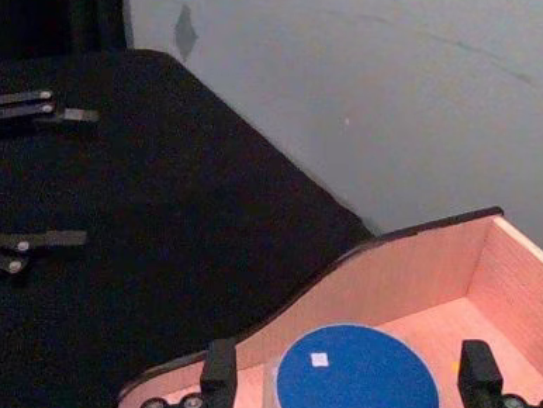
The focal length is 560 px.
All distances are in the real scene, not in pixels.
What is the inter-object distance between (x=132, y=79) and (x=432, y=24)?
447mm

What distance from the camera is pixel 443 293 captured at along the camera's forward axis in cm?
28.3

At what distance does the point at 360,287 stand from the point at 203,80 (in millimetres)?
525

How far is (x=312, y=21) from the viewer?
47.9 centimetres

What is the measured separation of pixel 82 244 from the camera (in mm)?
270

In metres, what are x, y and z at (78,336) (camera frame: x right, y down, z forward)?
(-0.123, 0.085, 0.370)

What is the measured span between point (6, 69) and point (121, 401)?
0.606m

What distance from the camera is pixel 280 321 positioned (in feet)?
0.792

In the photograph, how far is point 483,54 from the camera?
0.331 metres

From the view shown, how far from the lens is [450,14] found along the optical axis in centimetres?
34.5

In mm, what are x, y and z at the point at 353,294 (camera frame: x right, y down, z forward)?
(38, 41, 253)

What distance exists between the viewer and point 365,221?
48.9 cm

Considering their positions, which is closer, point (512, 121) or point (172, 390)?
point (172, 390)

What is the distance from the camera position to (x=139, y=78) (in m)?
0.711

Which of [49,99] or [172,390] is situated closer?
[172,390]

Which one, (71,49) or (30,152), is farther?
(71,49)

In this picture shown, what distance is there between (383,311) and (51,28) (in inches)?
30.97

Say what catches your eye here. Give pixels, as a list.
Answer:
- blue lid (350, 397)
